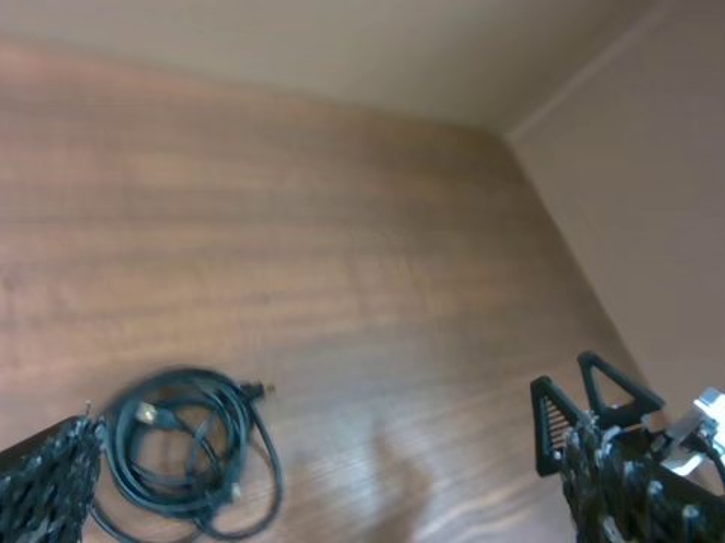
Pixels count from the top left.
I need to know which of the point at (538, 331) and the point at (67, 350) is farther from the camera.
the point at (538, 331)

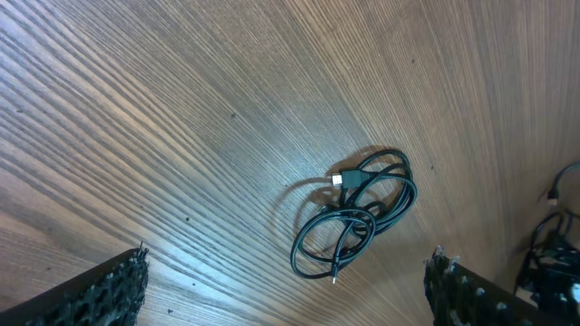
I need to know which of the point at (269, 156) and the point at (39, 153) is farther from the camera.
the point at (269, 156)

